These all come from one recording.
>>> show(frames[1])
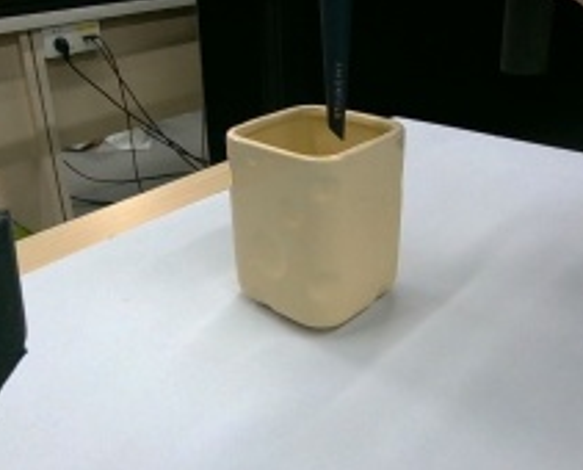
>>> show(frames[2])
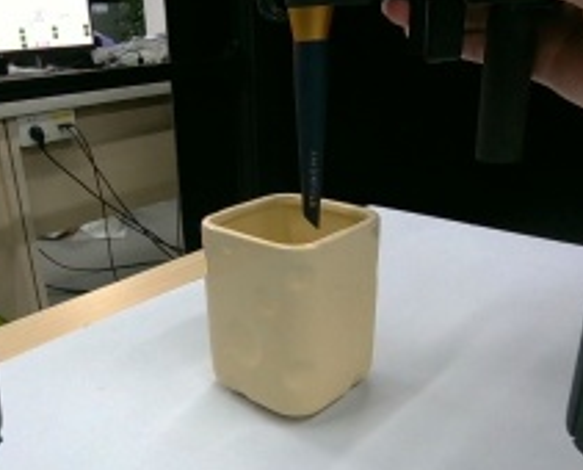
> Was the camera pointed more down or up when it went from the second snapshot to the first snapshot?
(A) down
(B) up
A
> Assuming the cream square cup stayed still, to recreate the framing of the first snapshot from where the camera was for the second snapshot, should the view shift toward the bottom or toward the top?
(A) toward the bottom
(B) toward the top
A
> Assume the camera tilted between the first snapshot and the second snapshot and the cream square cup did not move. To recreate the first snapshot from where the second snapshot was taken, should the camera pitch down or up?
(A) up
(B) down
B
